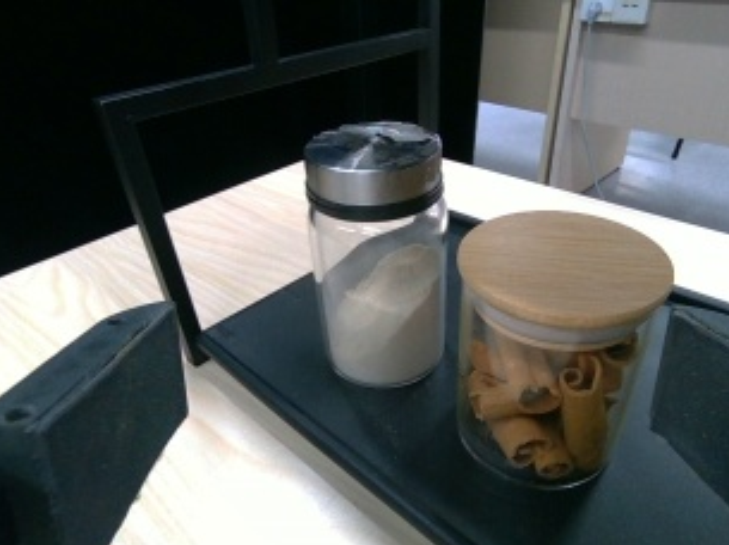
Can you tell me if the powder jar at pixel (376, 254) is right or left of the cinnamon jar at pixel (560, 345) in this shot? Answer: Left
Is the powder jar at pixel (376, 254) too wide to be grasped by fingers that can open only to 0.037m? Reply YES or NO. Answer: YES
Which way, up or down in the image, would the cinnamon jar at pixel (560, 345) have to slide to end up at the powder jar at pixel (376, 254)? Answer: Up
